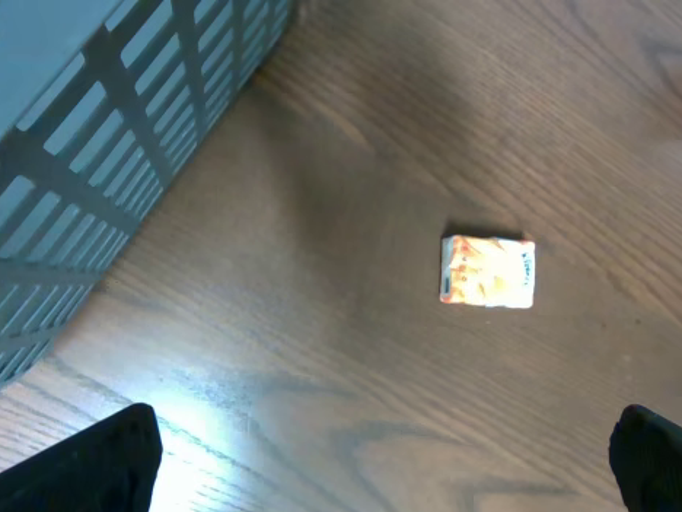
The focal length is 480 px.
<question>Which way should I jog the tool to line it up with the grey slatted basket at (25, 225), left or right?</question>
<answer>Left</answer>
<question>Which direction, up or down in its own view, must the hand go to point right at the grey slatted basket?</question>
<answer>Up</answer>
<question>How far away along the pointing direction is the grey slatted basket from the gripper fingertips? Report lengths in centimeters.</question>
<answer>8.8 cm</answer>
